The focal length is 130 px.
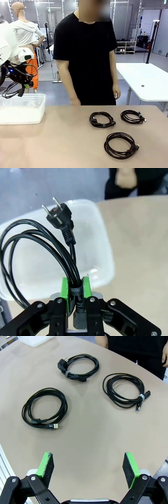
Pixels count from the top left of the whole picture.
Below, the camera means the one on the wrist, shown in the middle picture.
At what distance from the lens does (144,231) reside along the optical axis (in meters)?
0.399

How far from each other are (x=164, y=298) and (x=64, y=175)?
1559 millimetres

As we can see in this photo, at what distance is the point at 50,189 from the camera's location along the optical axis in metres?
1.354

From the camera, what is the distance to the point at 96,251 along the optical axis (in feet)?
1.309

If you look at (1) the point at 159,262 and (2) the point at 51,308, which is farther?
(1) the point at 159,262

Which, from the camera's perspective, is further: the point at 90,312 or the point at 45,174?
the point at 45,174

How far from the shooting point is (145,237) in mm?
398

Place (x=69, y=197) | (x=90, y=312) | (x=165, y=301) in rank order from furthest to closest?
(x=69, y=197), (x=165, y=301), (x=90, y=312)

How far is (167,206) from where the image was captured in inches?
15.69

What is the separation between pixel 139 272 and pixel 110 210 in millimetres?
229

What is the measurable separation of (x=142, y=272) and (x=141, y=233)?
0.431 feet

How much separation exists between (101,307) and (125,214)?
0.370 m

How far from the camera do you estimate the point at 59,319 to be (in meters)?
0.083

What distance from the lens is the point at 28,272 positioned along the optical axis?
40.3 centimetres

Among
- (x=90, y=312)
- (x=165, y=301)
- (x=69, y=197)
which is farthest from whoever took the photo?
(x=69, y=197)

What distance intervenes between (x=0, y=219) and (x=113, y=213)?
1.563m

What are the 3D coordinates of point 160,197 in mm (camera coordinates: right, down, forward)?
(300, -210, 401)

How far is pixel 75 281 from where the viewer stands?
5.64 inches

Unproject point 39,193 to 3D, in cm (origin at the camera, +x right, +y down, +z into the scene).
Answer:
(-52.7, -71.8, 136.0)

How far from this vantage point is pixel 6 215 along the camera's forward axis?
1.375 meters

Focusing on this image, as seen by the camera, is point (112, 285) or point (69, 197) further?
point (69, 197)

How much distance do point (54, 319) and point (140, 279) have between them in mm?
377

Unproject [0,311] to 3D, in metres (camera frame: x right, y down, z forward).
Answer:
(-1.056, 0.772, 1.250)
